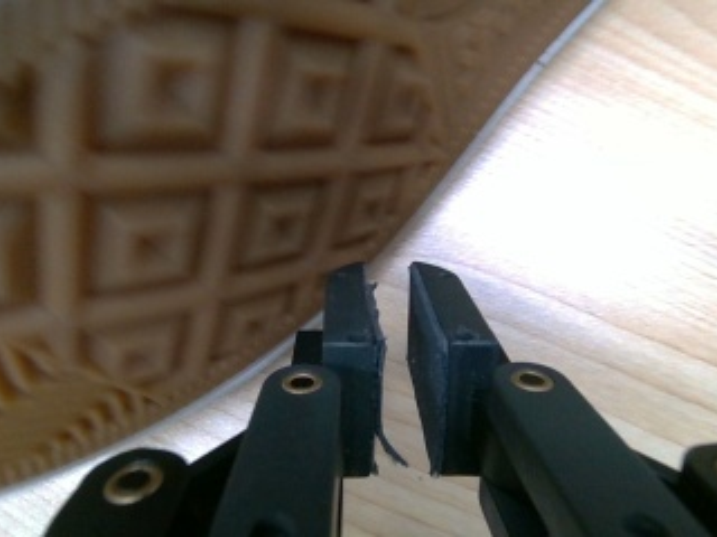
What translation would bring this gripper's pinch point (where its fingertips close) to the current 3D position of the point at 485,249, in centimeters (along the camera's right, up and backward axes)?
(2.8, 1.4, -2.1)

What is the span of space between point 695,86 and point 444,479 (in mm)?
134

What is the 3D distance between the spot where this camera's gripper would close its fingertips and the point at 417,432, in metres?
0.035

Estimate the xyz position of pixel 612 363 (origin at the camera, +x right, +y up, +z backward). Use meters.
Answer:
(0.066, -0.025, -0.126)

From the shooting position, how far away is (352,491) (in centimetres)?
11.9

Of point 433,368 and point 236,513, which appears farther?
point 433,368

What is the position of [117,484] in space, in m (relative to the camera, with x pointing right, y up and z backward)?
(-0.029, -0.026, -0.057)

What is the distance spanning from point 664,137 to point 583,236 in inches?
1.55

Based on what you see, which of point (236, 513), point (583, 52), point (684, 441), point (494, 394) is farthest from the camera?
point (583, 52)

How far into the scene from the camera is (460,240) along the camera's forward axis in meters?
0.134

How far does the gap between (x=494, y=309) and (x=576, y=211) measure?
37 millimetres

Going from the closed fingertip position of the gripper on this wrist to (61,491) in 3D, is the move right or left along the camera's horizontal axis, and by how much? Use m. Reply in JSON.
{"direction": "left", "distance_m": 0.068}

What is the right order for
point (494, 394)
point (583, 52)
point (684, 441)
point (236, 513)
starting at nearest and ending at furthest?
point (236, 513), point (494, 394), point (684, 441), point (583, 52)

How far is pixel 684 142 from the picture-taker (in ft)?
0.461

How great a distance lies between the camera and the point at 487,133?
0.141 metres

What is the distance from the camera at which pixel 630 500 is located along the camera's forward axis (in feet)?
0.163

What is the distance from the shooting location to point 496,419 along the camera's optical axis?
0.226 ft

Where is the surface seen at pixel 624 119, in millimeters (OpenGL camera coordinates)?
(77, 43, -142)

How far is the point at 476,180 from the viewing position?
137 millimetres

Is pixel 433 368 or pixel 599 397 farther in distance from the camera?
pixel 599 397

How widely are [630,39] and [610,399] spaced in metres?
0.107

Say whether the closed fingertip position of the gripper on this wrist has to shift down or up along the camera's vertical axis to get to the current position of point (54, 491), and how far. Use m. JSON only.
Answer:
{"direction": "down", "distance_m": 0.038}

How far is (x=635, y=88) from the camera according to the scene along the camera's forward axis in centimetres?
14.4

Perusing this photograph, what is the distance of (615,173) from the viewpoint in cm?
13.8

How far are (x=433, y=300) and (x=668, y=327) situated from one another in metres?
0.080

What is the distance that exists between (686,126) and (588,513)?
13.5 cm
